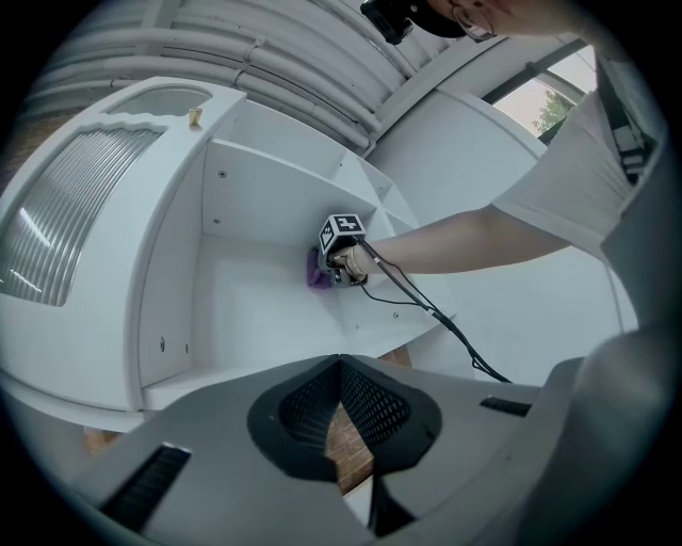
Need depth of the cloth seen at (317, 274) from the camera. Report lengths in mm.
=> approximately 456 millimeters
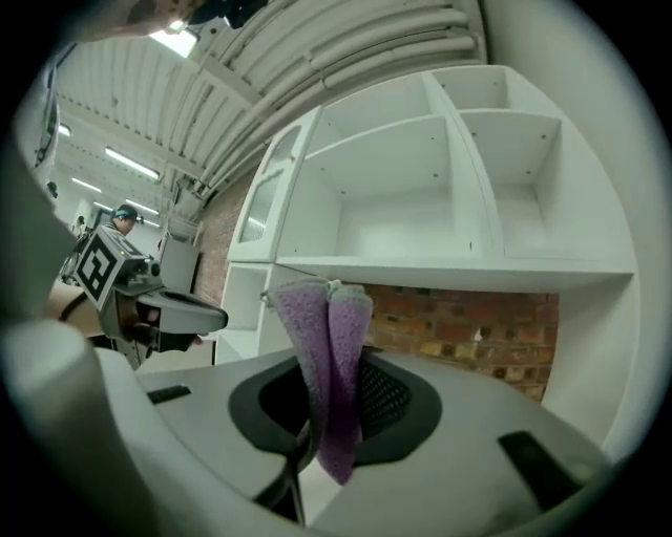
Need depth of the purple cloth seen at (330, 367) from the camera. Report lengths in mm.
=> approximately 82 millimeters
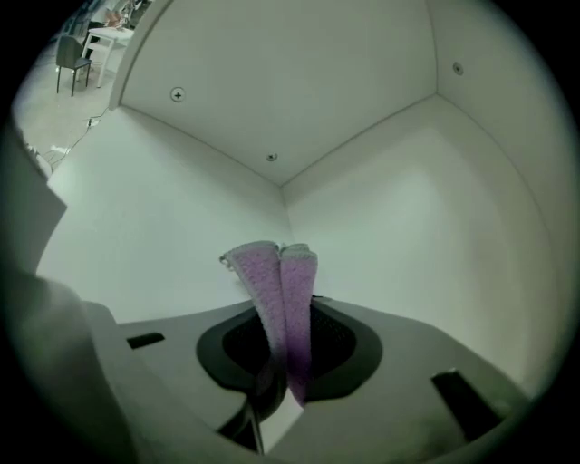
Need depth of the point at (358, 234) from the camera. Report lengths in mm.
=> approximately 146 millimeters
